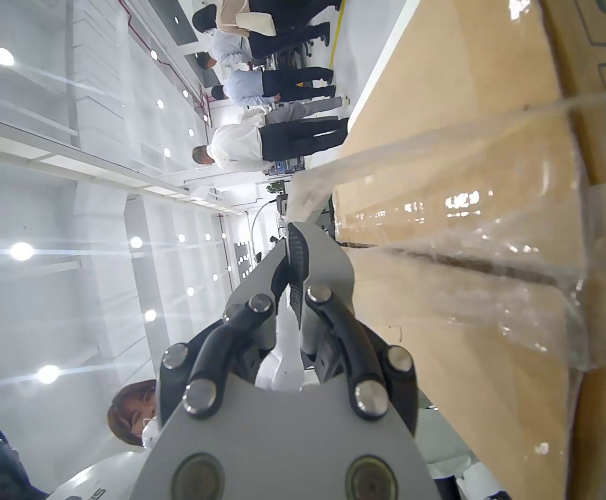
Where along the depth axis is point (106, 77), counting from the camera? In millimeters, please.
3641
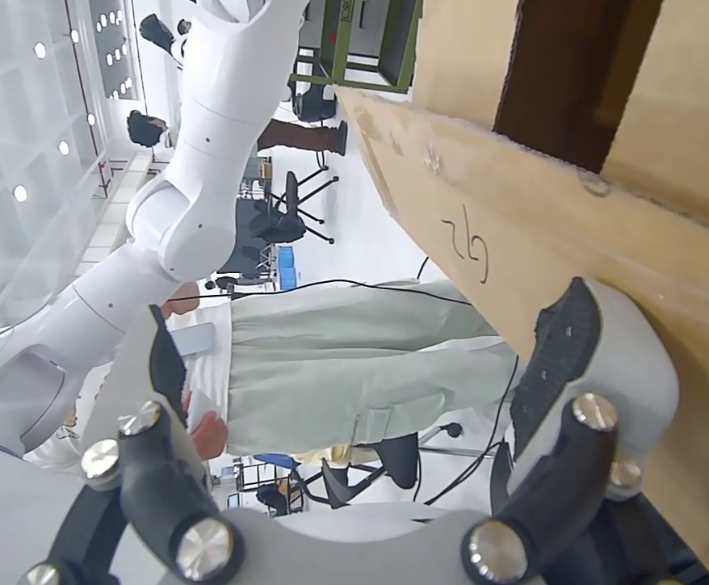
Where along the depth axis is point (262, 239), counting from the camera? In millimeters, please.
3224
